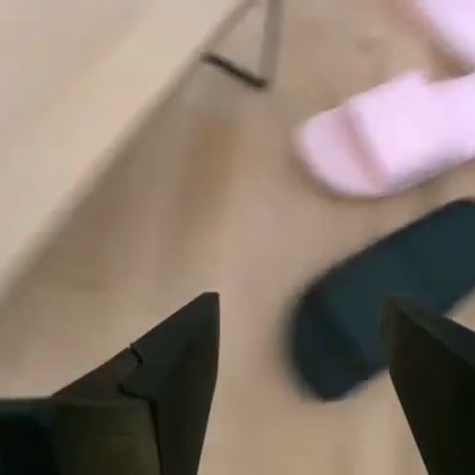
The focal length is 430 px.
Q: Give the depth of the pink slide near 416,126 relative to the camera. In mm, please.
A: 379 mm.
Q: Based on the hand-eye camera, up or down to aim at the pink slide near 416,126?
A: Up.
Q: What's the straight-line gap from fingertip to the black slide near 437,257 in mm?
A: 303 mm.
Q: what's the side-to-side gap from the fingers to the pink slide near 416,126
In mm, please.
A: Right 123 mm.
